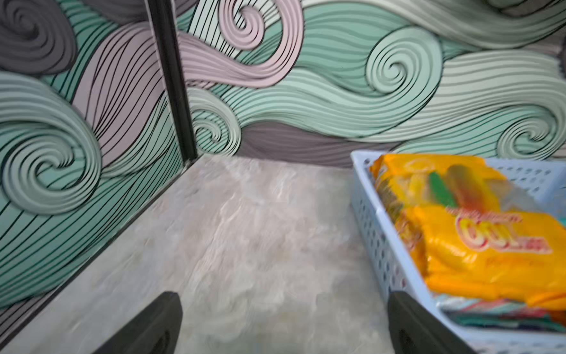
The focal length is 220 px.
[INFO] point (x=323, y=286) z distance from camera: 242 millimetres.
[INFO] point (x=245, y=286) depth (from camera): 241 millimetres.
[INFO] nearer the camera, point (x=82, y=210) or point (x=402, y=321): Point (x=402, y=321).
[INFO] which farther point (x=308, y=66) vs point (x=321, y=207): Point (x=308, y=66).
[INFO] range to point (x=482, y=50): 381 millimetres.
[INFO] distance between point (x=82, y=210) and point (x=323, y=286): 331 millimetres.
